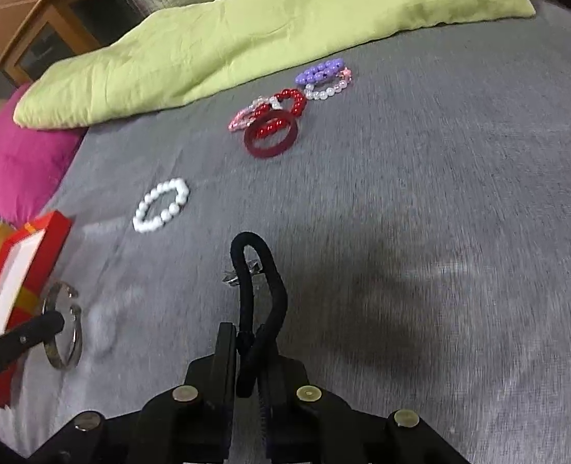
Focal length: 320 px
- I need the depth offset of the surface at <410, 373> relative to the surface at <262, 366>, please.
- My estimate is 0.9 inches.
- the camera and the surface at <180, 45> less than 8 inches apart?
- no
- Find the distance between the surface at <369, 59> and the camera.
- Maybe 11.3 inches.
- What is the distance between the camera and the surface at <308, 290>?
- I'd say 6.3 inches.
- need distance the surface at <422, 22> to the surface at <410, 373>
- Around 14.4 inches.
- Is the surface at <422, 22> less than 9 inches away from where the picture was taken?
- no
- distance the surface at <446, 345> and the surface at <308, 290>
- Roughly 3.0 inches.
